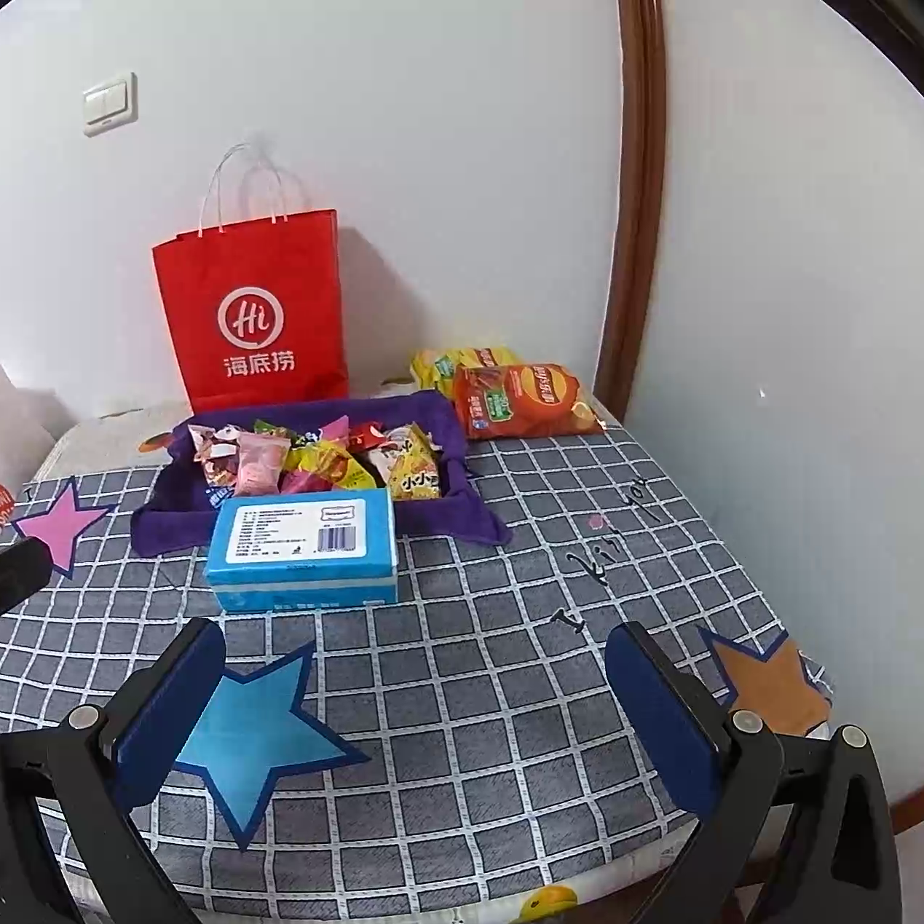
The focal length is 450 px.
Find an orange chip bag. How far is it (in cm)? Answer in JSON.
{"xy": [526, 397], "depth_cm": 55.4}
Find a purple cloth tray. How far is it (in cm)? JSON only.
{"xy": [174, 519], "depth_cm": 40.4}
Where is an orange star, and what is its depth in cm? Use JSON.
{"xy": [769, 684], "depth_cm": 27.8}
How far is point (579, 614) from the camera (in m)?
0.36
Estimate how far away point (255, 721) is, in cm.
28.3
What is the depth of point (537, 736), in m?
0.28
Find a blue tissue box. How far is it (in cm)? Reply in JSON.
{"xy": [320, 549], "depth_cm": 34.5}
